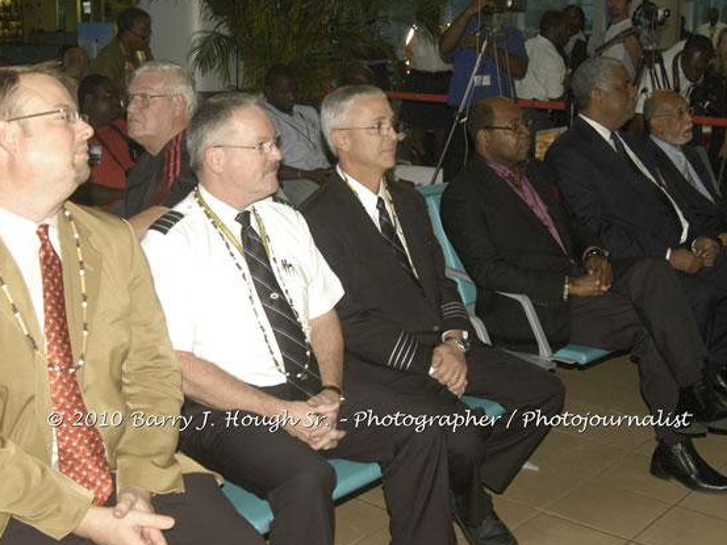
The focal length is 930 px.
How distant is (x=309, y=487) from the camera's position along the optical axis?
2.42 m

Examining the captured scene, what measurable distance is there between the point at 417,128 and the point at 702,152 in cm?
458

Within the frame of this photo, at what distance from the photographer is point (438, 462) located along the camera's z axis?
276 centimetres

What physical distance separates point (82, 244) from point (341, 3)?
4.85 metres

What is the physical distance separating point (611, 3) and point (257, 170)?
7.65 meters

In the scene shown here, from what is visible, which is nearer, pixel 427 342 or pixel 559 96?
pixel 427 342

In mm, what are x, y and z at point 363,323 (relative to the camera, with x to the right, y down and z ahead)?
(0, 172, 3141)

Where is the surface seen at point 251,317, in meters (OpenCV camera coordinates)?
(-0.32, 0.13, 2.69)

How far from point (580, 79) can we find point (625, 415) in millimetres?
1647

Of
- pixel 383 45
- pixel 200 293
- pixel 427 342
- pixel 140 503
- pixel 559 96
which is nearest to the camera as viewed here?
pixel 140 503

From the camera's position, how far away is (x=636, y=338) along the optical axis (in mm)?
3752

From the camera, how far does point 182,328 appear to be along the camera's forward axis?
260 cm

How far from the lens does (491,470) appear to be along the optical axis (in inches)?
132

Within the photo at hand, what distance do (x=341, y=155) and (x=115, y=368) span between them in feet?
4.66

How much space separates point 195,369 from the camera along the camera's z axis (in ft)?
8.51

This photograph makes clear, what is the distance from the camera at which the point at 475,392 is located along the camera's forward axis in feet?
10.9

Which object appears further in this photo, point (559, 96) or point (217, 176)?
point (559, 96)

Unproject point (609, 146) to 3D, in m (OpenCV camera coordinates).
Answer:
(1.18, -0.60, 4.46)

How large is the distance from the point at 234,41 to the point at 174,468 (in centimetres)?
496

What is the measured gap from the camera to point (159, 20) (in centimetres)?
766

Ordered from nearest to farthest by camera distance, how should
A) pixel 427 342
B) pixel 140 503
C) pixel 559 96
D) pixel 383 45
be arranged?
pixel 140 503 < pixel 427 342 < pixel 383 45 < pixel 559 96

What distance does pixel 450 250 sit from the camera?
4063 mm

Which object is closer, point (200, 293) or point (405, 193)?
point (200, 293)
